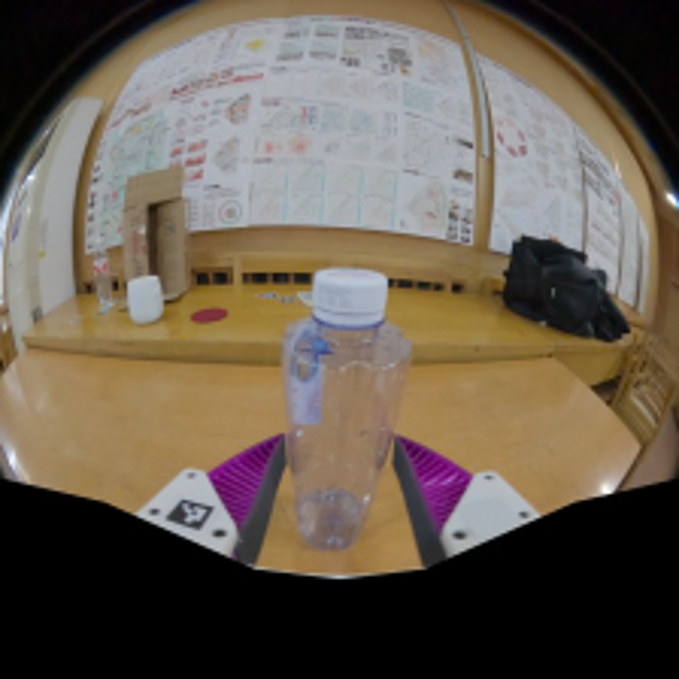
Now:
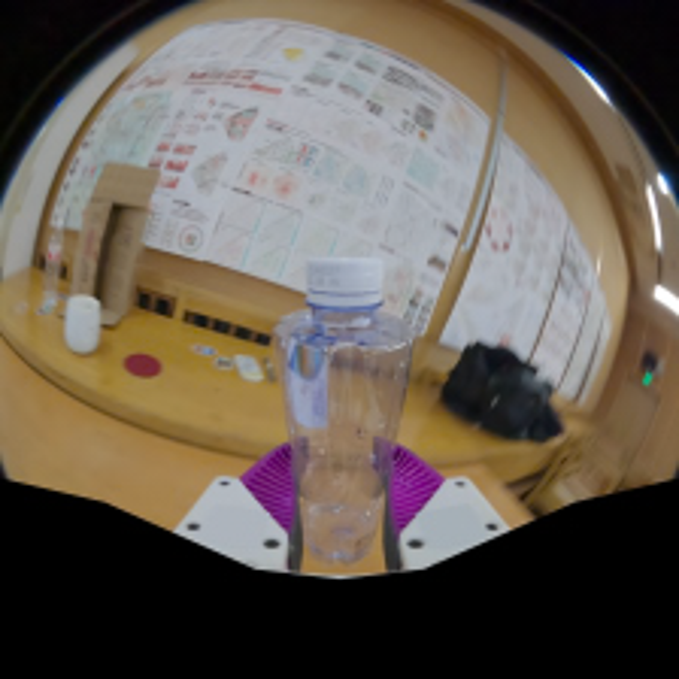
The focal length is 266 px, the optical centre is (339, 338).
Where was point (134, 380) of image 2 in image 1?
[203, 326]
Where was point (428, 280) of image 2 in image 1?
[460, 192]
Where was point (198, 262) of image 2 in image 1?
[243, 228]
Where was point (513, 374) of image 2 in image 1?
[563, 260]
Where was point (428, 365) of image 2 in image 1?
[486, 275]
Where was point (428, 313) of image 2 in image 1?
[470, 224]
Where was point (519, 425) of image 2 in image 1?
[583, 318]
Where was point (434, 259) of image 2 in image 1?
[459, 172]
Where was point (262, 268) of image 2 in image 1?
[303, 217]
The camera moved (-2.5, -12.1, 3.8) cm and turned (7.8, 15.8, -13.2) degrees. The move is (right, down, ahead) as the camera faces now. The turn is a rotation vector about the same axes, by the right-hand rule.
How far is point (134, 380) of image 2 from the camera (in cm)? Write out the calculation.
In image 1: (203, 326)
Lens distortion: too large to triangulate
Estimated depth ≈ 37.3 cm
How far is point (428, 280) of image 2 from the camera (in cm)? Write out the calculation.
In image 1: (460, 192)
Lens distortion: too large to triangulate
Estimated depth ≈ 95.1 cm
